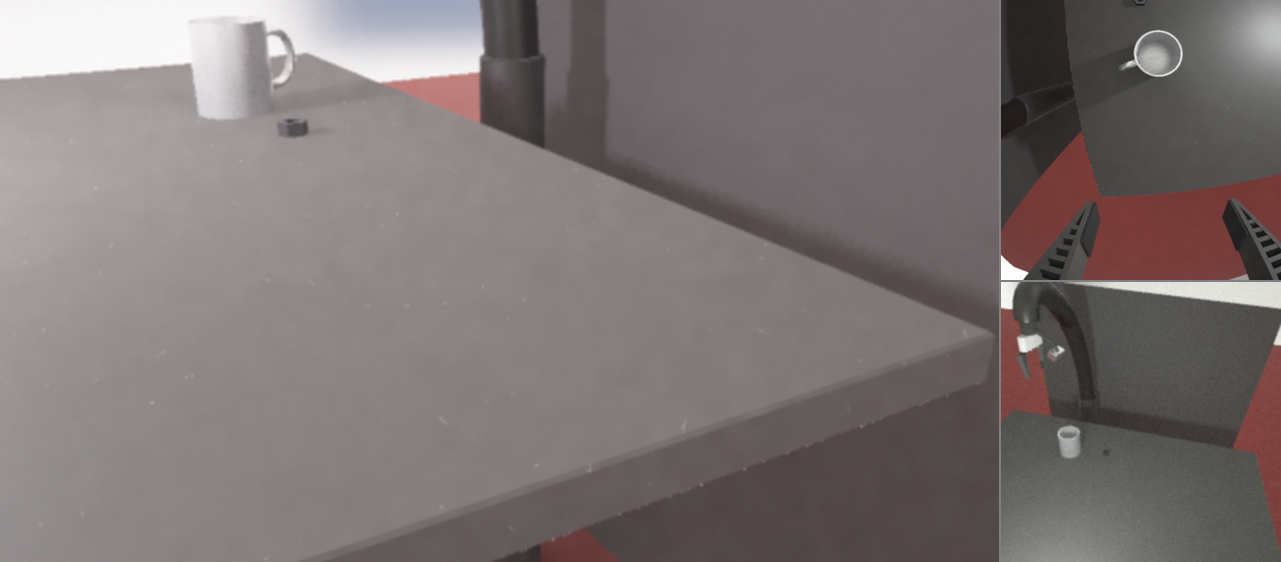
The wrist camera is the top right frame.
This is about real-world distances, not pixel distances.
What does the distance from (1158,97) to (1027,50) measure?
0.643 meters

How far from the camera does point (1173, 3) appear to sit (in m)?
0.290

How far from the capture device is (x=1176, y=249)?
6.307 feet

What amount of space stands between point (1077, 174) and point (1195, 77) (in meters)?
1.385

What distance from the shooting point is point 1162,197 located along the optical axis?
152.8 cm

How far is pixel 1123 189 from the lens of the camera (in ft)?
1.613

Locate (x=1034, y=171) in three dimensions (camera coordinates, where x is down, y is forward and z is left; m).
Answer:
(0.135, 0.622, 0.454)

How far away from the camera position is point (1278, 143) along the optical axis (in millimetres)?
415

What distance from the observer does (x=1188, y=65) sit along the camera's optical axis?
0.348m

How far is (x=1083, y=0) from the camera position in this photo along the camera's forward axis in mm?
288

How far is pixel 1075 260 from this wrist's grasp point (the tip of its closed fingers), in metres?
0.056

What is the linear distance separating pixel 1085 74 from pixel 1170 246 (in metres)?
2.218

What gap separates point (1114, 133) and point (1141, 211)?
1402 millimetres

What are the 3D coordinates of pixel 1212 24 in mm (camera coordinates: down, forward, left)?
(-266, 303, -162)

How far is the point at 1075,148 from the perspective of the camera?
135.0cm

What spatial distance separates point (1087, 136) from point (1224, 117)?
0.354 m

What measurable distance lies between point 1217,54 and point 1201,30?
0.067 meters

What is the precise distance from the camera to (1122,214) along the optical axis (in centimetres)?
164.1

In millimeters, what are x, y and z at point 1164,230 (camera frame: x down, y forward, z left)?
(1026, 1739, -263)
